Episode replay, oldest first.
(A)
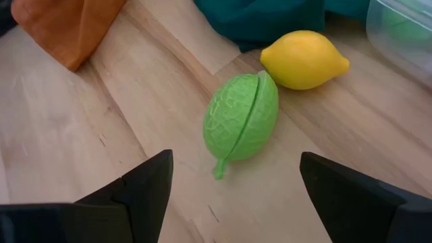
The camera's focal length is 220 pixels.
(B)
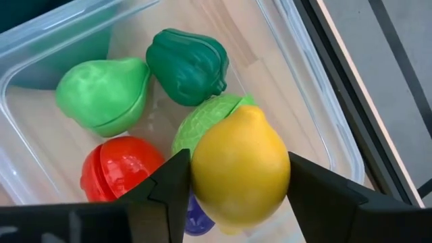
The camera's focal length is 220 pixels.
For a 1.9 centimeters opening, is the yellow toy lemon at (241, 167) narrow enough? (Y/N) N
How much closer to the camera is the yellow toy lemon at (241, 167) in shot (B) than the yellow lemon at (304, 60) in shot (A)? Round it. 7 centimeters
